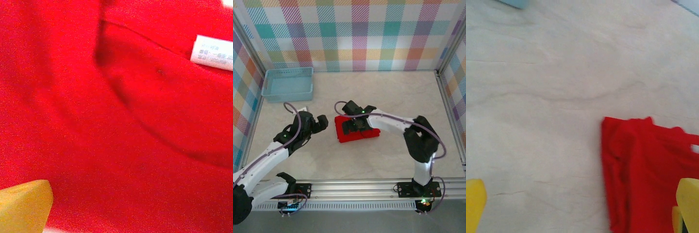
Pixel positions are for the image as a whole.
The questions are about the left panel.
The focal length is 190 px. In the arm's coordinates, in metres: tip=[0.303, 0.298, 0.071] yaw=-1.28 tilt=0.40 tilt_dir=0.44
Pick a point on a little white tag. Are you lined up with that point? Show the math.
Little white tag: pixel (224, 54)
Spot straight below the gripper: (147, 181)
Error right in the image: about 0.038 m
Error up in the image: about 0.066 m
Image right, in the arm's axes = (cos(yaw), sin(yaw)) = (cos(-1.28), sin(-1.28)) = (0.287, -0.958)
Image up, in the arm's axes = (-sin(yaw), cos(yaw)) = (0.958, 0.287)
Move = error right * image right + error up * image up = 0.038 * (0.287, -0.958) + 0.066 * (0.958, 0.287) = (0.074, -0.017) m
New position = tip + move = (0.303, 0.298) + (0.074, -0.017) = (0.377, 0.281) m
Distance to move = sqrt(0.074^2 + (-0.017)^2) = 0.076 m
Lined up (within 0.02 m)? 0.076 >= 0.02, so no
